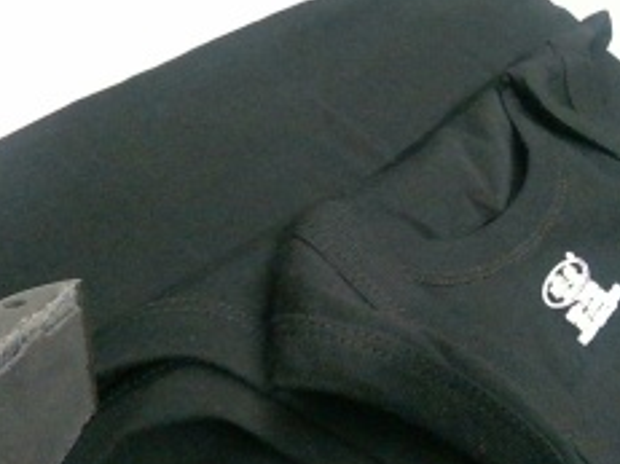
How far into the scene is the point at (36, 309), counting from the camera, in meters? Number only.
0.07
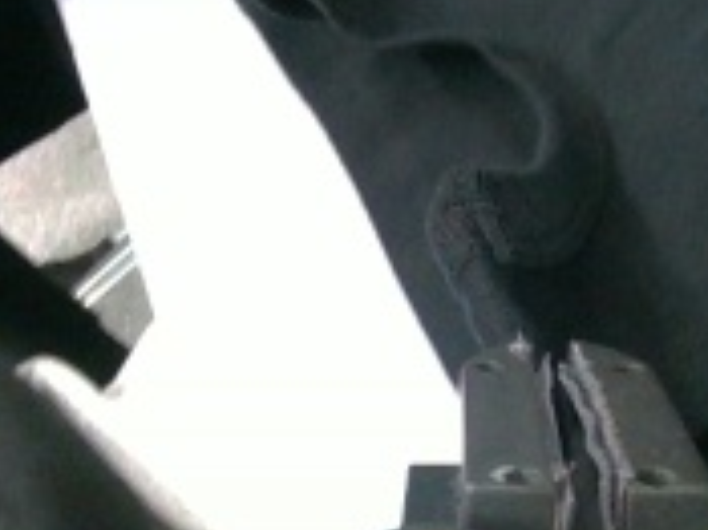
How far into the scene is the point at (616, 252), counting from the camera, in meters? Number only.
0.17
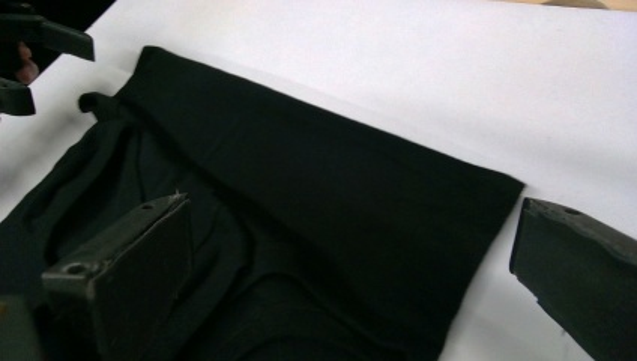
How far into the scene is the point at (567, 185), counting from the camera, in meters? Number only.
0.15
